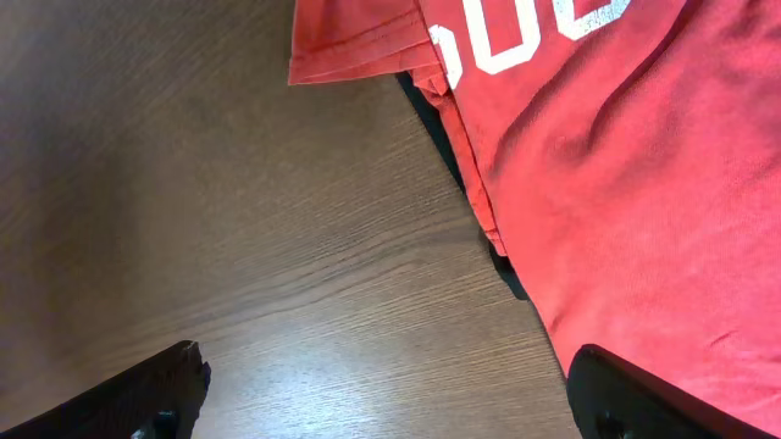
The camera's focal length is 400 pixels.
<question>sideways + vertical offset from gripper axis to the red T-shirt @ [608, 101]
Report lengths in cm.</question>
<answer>9.3 cm to the right / 4.7 cm up</answer>
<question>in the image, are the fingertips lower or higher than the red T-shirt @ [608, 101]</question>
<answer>lower</answer>
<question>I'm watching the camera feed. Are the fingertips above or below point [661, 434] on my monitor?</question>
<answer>above</answer>
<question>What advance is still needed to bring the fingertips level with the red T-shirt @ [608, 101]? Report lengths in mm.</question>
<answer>101 mm</answer>
